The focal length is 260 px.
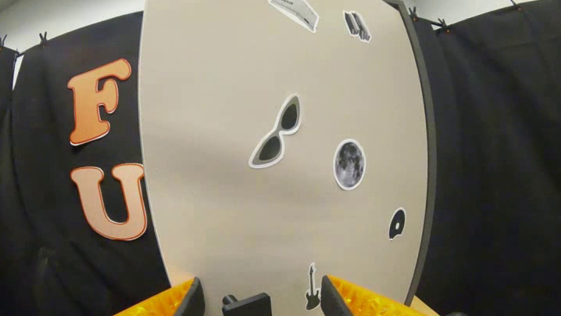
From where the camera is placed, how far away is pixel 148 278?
773 millimetres

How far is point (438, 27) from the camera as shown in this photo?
1.095 m

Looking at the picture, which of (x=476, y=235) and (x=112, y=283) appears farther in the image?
(x=476, y=235)

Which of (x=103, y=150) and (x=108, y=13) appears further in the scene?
(x=108, y=13)

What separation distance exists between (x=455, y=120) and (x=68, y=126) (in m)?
1.726

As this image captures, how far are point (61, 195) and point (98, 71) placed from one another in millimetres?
577

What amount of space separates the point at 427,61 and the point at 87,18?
1851 mm

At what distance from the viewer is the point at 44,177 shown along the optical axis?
713 millimetres

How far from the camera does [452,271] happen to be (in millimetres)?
1040

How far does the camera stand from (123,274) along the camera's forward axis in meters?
0.764

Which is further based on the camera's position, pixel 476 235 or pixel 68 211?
pixel 476 235

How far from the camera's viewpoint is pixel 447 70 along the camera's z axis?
107.3cm

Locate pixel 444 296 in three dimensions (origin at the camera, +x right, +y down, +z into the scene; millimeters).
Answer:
(972, 871, 1031)

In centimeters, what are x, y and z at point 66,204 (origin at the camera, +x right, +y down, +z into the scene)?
(-83.8, 19.2, 73.3)

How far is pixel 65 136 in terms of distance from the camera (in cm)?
72.8

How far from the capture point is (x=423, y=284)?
102.3cm

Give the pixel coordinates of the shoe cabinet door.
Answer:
(256, 197)

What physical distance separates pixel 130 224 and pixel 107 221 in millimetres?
103
